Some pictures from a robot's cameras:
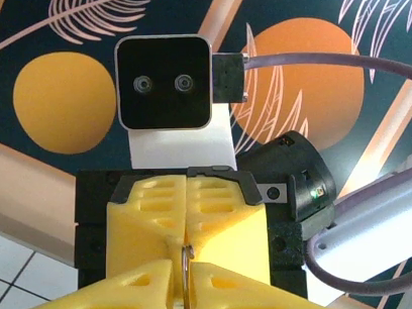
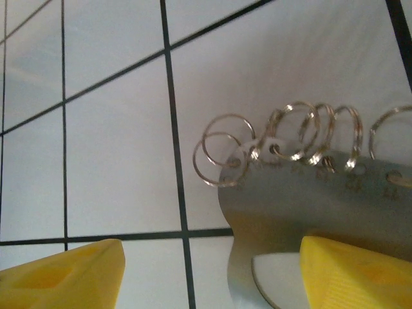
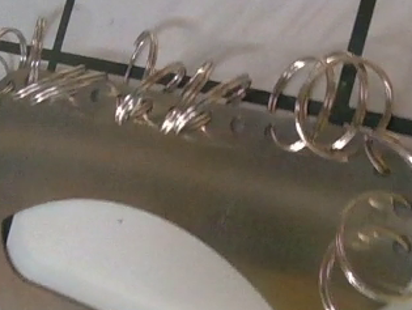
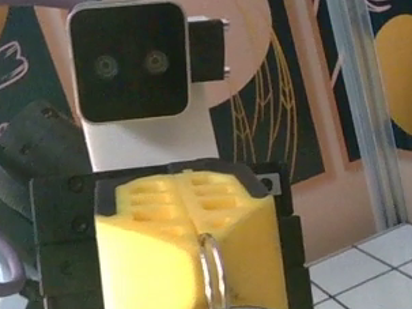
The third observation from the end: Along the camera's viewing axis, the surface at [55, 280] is 7.2 centimetres out.
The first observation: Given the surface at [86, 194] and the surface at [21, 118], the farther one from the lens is the surface at [21, 118].
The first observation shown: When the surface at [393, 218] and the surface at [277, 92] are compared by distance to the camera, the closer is the surface at [393, 218].
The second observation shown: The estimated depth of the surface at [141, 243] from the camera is 13.8 centimetres.
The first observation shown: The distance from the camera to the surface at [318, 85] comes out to 68.1 centimetres.
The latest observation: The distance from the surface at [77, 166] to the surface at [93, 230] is 8.2 centimetres.
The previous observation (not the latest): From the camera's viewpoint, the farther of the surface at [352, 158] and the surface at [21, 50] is the surface at [21, 50].
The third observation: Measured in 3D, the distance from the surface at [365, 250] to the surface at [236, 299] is 3.5 centimetres.
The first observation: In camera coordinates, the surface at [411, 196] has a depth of 31.4 centimetres.
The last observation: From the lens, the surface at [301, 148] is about 86.7 centimetres away.
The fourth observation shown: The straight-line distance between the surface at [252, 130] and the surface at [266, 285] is 70.6 centimetres.
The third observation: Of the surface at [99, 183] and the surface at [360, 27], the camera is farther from the surface at [99, 183].
